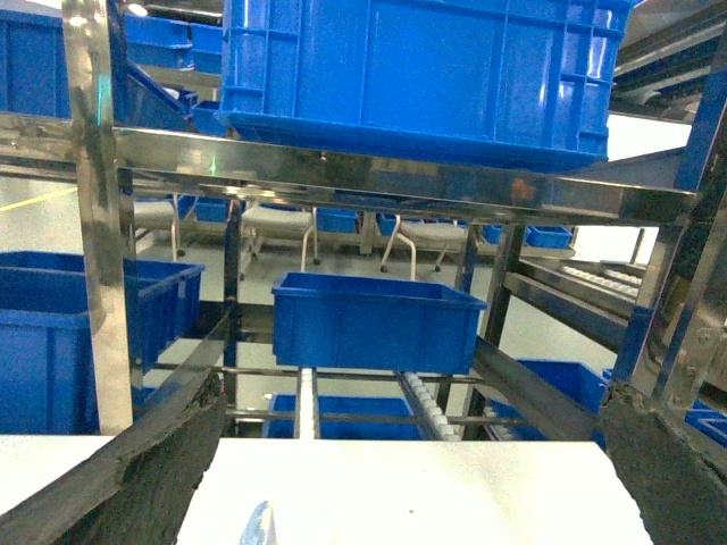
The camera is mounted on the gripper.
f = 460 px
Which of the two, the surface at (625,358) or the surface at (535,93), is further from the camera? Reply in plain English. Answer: When the surface at (625,358) and the surface at (535,93) are compared by camera distance, the farther is the surface at (625,358).
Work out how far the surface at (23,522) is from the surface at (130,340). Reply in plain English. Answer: In the real scene, the surface at (23,522) and the surface at (130,340) are separated by 50.0 cm, point to point.
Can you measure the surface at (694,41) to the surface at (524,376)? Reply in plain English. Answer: The distance of the surface at (694,41) from the surface at (524,376) is about 69.2 cm.
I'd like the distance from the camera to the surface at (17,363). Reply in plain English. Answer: Measured from the camera, the surface at (17,363) is 56.6 cm away.
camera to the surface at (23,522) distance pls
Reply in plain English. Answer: The surface at (23,522) lies at roughly 5.9 cm from the camera.
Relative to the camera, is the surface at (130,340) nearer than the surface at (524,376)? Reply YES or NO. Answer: YES
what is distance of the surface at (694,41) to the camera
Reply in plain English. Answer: The range from the camera to the surface at (694,41) is 80.6 cm.
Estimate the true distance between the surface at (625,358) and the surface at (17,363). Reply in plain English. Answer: Measured point to point, the surface at (625,358) and the surface at (17,363) are 80.9 cm apart.
